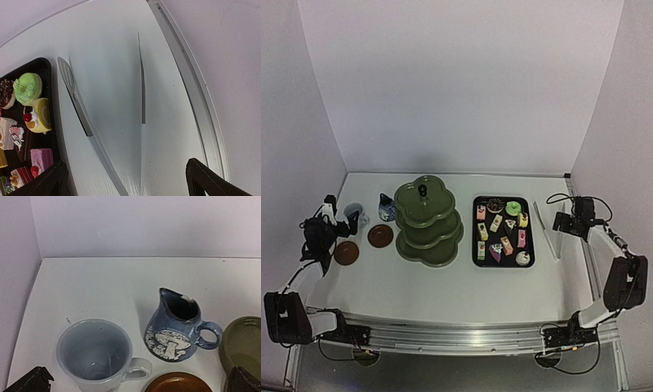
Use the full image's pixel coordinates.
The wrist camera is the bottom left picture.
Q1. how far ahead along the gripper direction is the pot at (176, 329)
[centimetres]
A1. Roughly 16.7 centimetres ahead of the tips.

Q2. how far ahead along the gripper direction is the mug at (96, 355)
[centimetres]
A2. Roughly 14.0 centimetres ahead of the tips.

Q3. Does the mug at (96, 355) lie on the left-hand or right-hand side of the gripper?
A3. Left.

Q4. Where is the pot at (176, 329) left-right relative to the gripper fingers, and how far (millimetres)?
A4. It comes to 52 millimetres to the right.

